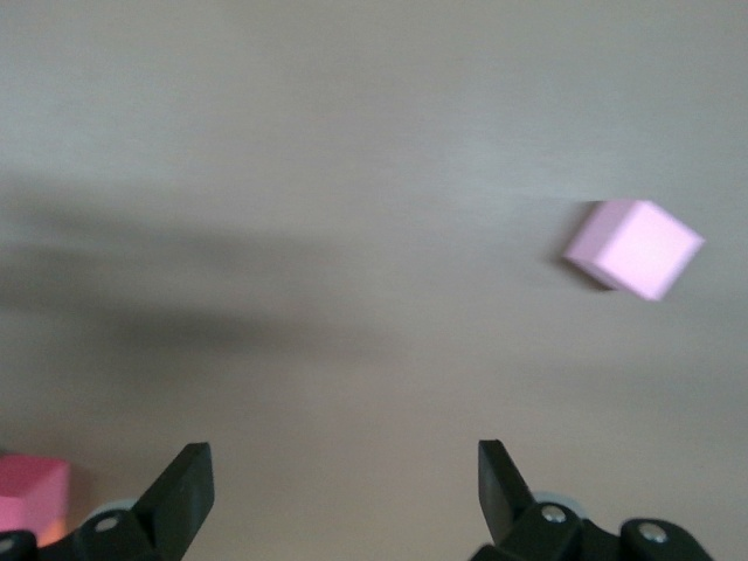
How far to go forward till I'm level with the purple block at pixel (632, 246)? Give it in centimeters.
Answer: 19.9 cm
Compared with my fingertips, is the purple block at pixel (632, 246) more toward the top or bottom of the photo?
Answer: top
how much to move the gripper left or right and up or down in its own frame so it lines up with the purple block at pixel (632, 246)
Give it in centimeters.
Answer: right by 21.6 cm, up by 6.6 cm
